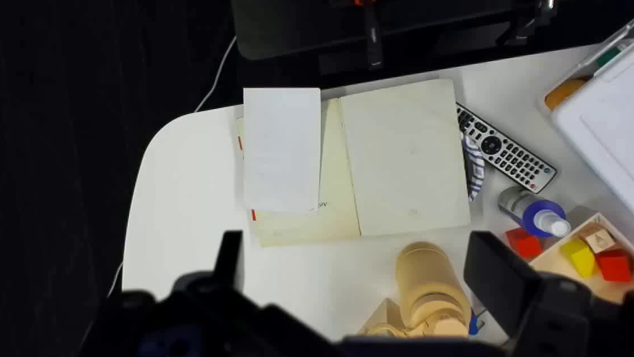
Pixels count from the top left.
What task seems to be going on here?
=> The robot seems to be handling objects on a cluttered white table, though the exact task isn't clear.
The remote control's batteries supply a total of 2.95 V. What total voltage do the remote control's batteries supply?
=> 2.95 V
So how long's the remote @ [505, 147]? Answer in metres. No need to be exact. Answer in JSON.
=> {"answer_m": 0.17}
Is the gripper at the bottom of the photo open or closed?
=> The gripper is open.
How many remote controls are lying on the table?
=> There is one remote control on the table.
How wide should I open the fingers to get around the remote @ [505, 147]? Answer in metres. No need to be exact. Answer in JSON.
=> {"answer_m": 0.05}
